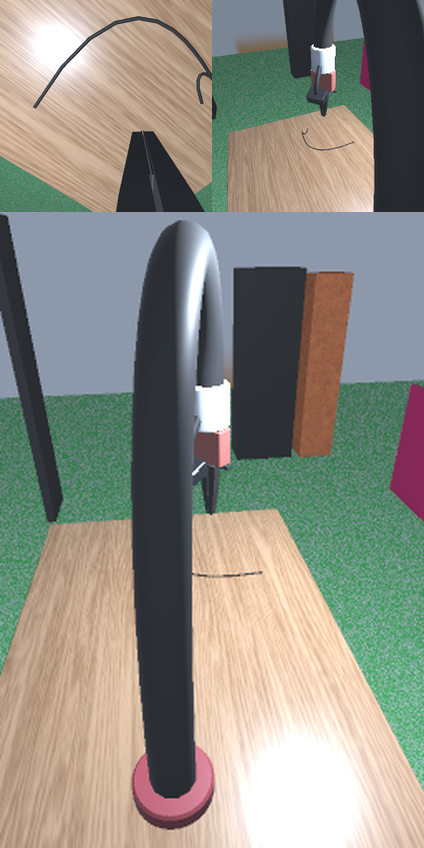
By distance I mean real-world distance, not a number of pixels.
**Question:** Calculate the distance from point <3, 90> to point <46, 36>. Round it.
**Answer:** 8 cm

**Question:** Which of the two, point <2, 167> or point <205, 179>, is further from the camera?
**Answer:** point <2, 167>

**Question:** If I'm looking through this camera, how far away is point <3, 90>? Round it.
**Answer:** 21 cm

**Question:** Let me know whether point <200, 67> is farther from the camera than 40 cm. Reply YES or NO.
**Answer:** NO

